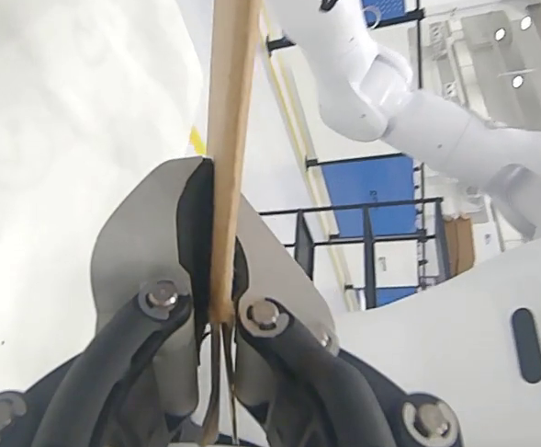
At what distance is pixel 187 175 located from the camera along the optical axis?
0.393ft

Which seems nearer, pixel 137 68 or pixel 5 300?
pixel 5 300

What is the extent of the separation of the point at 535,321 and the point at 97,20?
1.753ft

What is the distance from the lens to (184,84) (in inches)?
26.77

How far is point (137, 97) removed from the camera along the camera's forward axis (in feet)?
1.755

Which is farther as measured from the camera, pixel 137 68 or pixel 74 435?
pixel 137 68

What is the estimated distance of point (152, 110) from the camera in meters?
0.573

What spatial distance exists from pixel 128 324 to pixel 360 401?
43 millimetres

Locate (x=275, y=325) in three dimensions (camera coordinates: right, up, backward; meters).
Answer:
(0.001, -0.020, -0.089)

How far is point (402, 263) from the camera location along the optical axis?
168.98 inches

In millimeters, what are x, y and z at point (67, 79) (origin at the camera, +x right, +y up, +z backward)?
(-198, 140, -402)

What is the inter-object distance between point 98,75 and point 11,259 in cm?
22.9

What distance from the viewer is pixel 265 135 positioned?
10.627 feet

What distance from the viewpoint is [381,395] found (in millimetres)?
81

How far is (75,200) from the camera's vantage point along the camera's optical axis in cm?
41.0

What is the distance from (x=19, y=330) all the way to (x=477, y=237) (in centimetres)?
199.0

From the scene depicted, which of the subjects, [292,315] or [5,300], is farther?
[5,300]
